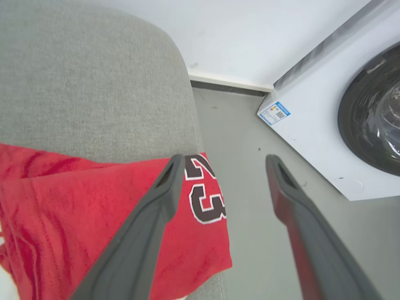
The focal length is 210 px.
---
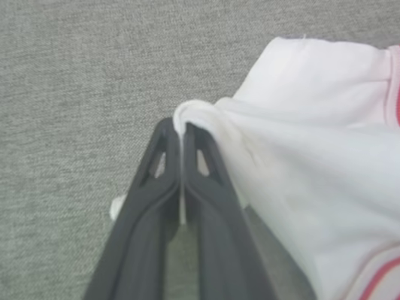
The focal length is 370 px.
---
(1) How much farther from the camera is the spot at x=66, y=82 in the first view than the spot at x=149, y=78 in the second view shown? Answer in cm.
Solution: 6.3 cm
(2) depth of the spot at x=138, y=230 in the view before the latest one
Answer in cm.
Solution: 6.9 cm
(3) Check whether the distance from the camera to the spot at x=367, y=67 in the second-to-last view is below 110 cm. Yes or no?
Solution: yes
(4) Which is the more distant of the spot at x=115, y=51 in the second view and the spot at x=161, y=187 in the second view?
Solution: the spot at x=115, y=51 in the second view
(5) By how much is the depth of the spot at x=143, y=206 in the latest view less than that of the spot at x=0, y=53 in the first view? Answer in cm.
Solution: 12.7 cm
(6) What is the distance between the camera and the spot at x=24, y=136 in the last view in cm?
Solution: 14.8 cm
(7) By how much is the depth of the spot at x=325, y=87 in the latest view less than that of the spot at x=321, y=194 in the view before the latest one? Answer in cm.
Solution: 69.2 cm
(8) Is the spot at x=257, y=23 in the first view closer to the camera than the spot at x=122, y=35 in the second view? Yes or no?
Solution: no
